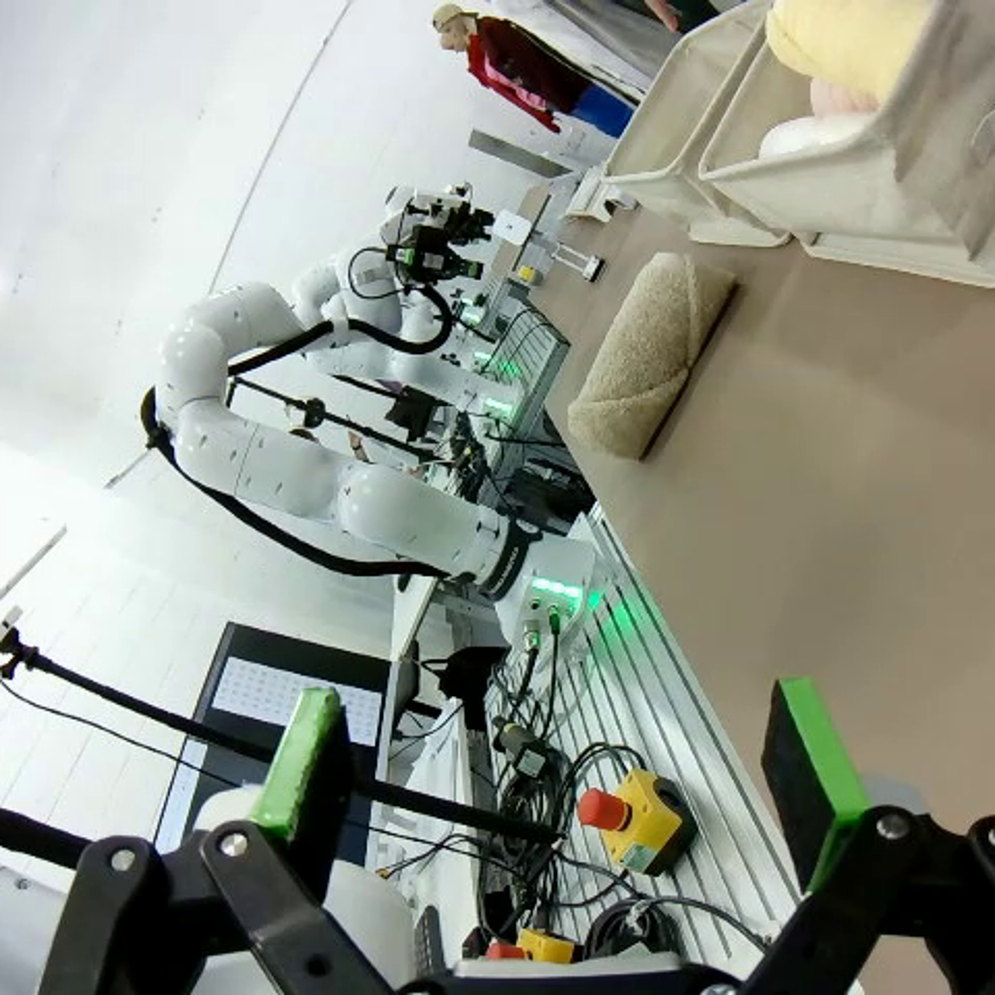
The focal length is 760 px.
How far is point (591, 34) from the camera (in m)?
1.82
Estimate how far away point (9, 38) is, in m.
3.32
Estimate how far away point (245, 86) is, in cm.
403.5
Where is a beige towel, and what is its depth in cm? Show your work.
Location: (670, 311)
Edge pixels: (599, 448), (694, 264)
Size in the image = √((694 - 599)² + (448 - 264)²) = 207 px
True size ≈ 20.1 cm
Depth = focal length × true size / size in the image = 760 × 20.1 / 207 = 73.8 cm
